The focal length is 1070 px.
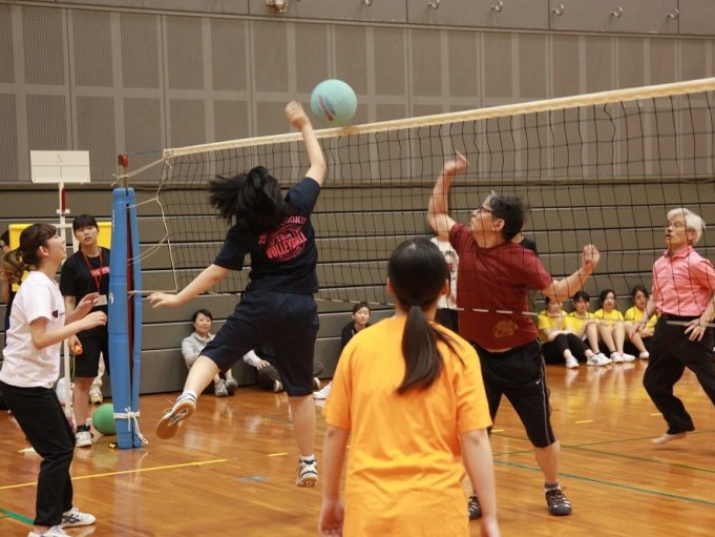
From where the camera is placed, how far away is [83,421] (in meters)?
7.99

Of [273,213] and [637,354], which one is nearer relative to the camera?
[273,213]

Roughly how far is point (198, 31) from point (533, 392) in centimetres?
812

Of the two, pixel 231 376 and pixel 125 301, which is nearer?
pixel 125 301

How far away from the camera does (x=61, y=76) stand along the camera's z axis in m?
11.6

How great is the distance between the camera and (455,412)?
2804mm

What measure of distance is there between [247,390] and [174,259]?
1.69 metres

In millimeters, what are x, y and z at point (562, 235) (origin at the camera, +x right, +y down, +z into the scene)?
(2704, -430, 14093)

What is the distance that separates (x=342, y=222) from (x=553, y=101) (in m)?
7.04

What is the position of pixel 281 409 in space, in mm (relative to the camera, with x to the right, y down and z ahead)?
(-720, 1340, 10197)

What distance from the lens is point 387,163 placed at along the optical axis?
521 inches

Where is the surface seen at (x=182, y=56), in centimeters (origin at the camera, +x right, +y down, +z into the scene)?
(-200, -241, 1220)

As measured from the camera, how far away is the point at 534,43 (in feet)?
46.5

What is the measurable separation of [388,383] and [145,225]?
9.55 metres

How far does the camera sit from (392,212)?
42.8 ft

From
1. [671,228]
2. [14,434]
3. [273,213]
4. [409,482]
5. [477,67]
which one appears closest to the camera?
[409,482]

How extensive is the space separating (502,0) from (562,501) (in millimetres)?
9636

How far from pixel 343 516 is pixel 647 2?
43.4ft

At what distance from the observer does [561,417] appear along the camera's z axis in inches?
359

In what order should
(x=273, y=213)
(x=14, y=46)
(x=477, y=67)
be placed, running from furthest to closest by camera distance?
(x=477, y=67) → (x=14, y=46) → (x=273, y=213)

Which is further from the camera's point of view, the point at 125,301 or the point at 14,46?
the point at 14,46

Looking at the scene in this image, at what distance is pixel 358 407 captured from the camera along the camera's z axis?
9.26ft

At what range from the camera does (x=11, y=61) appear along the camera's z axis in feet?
37.3
